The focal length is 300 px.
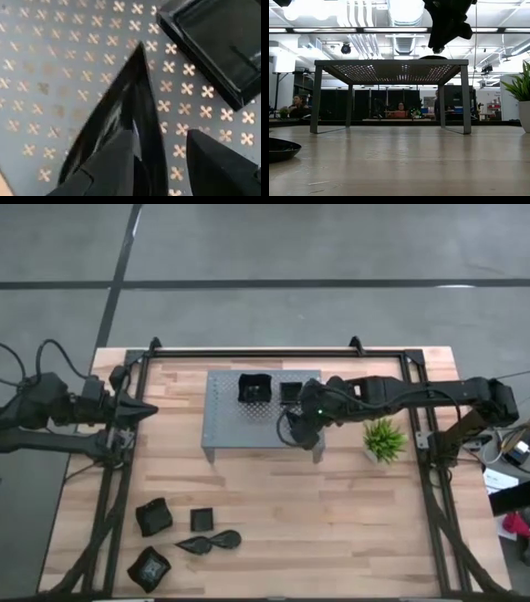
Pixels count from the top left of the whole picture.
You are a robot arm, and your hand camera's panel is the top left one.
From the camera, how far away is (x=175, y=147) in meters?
0.157

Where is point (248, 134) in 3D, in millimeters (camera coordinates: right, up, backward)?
(61, -19, -155)

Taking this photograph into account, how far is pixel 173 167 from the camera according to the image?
15.4 cm

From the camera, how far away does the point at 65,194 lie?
0.063m

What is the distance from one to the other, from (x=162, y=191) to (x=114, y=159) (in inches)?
2.93

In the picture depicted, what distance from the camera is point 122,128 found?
147 mm

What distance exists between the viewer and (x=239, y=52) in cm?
14.4

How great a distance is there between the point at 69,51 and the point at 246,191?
13.3cm

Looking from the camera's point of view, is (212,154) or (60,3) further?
(60,3)

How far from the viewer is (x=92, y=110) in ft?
0.540

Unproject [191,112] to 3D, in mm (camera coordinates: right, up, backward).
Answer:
(33, -8, -160)

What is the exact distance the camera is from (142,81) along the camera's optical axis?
0.159m

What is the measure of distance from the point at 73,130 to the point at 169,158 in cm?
5.3

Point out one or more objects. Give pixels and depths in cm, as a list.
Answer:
- black teardrop plate (120, 119): 14.9 cm
- small square plate (249, 22): 15.0 cm

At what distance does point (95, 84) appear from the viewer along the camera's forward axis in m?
0.168

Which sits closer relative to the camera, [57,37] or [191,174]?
[191,174]

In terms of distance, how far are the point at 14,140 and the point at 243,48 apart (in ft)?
0.417
